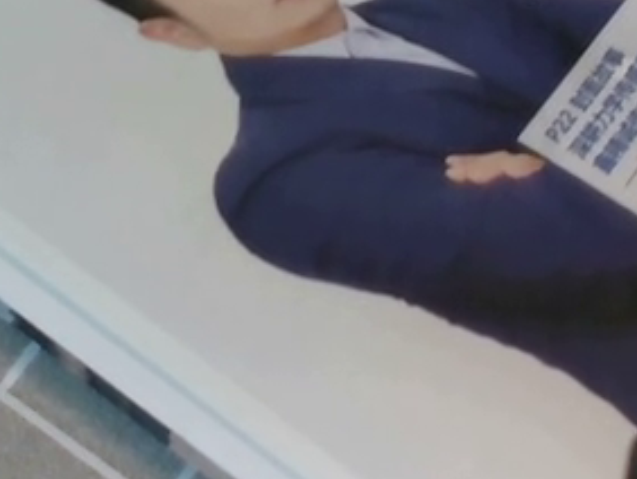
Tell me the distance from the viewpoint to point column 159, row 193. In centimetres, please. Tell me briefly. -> 31.1 cm or so.
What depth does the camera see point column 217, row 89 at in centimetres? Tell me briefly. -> I'd estimate 32.4 cm.
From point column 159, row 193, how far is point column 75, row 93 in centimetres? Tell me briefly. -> Around 3.3 cm, point to point.
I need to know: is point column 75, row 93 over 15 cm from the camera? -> Yes
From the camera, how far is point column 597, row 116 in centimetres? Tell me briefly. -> It's roughly 33.2 cm from the lens.
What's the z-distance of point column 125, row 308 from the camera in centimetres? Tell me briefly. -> Maybe 29.9 cm.
